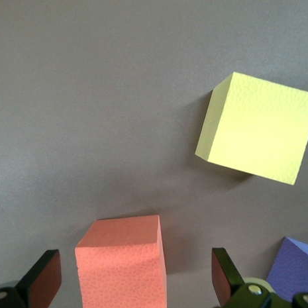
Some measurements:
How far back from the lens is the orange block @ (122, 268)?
17.8 cm
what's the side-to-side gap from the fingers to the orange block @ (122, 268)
Left: 1.1 cm
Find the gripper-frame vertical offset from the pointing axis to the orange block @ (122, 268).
Down: 1.7 cm
